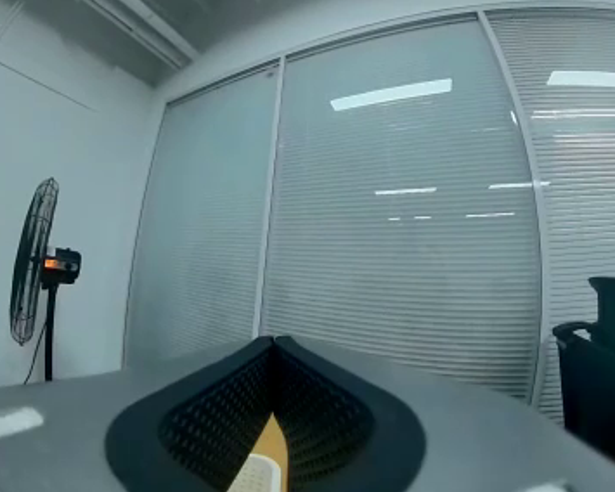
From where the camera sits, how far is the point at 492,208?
2.637 feet

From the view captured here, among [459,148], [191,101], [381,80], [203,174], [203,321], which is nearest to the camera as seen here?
[459,148]

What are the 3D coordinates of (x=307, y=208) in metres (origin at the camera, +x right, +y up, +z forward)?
(0.001, 0.155, 1.086)

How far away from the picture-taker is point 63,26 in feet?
3.243

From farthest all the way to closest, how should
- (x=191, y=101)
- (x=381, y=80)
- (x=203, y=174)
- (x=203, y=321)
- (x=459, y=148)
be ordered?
1. (x=191, y=101)
2. (x=203, y=174)
3. (x=203, y=321)
4. (x=381, y=80)
5. (x=459, y=148)

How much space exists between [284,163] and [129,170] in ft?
4.174

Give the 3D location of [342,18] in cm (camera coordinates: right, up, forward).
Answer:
(22.3, 124.3, 113.6)

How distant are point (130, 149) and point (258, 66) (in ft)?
3.709

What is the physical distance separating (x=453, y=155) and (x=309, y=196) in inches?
23.06

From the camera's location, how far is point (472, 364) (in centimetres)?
77.2

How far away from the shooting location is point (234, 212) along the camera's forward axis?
4.080ft

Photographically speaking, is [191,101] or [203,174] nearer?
[203,174]

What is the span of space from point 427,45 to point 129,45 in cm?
221.8

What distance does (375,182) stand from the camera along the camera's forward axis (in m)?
0.982

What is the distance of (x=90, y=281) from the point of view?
1342mm

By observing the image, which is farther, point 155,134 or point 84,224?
point 155,134

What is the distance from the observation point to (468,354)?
2.563 feet

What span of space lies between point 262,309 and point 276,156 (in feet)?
2.302

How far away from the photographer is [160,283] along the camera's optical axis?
4.611ft

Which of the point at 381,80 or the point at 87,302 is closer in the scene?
the point at 381,80

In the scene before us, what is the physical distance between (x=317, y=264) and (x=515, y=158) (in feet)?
2.726

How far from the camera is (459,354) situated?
2.603 ft

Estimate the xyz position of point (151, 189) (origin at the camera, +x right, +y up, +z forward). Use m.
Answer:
(-1.071, 0.372, 1.587)
